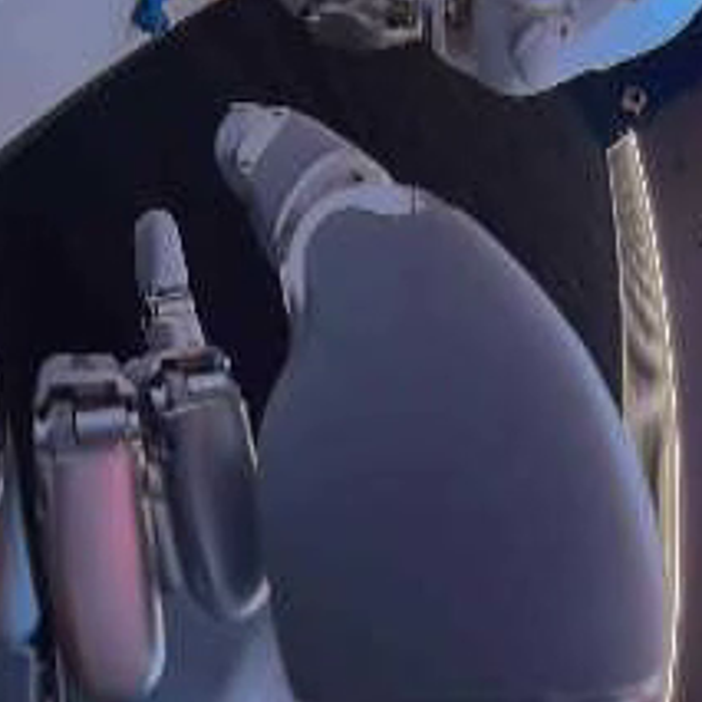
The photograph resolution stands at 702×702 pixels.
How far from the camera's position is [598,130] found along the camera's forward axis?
7.705 ft

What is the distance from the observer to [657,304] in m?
1.690

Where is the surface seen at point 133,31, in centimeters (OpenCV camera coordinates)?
(-14.9, -18.1, 25.5)

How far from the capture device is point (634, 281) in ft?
5.989

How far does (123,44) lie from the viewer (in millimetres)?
255

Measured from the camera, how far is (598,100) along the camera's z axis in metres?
2.245

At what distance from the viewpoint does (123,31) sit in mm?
243

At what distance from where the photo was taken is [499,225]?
1288mm

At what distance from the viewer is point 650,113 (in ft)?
7.065

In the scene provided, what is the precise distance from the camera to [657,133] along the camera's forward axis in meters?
2.089
